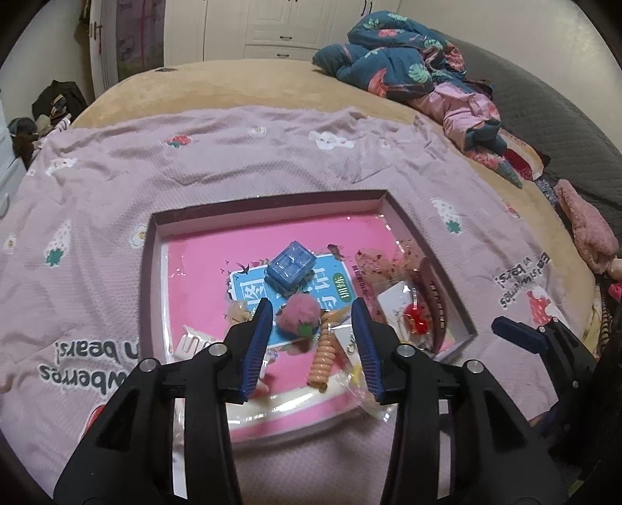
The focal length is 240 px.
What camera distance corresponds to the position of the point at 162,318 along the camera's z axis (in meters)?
0.186

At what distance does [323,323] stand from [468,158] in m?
0.778

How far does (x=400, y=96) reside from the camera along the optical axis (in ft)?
2.776

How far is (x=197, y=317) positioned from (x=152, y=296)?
1.87 inches

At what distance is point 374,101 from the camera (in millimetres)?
782

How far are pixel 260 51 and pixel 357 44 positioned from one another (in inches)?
54.63

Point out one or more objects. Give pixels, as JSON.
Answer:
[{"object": "blanket", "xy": [97, 357]}]

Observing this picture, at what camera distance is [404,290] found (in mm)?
219

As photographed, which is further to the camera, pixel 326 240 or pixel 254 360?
pixel 326 240

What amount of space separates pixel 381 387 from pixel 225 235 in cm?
23.8

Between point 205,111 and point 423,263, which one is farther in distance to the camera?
point 205,111

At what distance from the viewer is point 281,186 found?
31.6 cm

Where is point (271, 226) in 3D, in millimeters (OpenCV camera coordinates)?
(-46, -26, 282)

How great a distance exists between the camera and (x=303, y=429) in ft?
0.430

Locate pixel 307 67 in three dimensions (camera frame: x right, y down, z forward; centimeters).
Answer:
(-1.7, -104.3, 109.4)

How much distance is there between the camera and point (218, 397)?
56 mm

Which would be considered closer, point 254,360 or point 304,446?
point 254,360

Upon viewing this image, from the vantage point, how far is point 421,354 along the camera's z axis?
73 millimetres
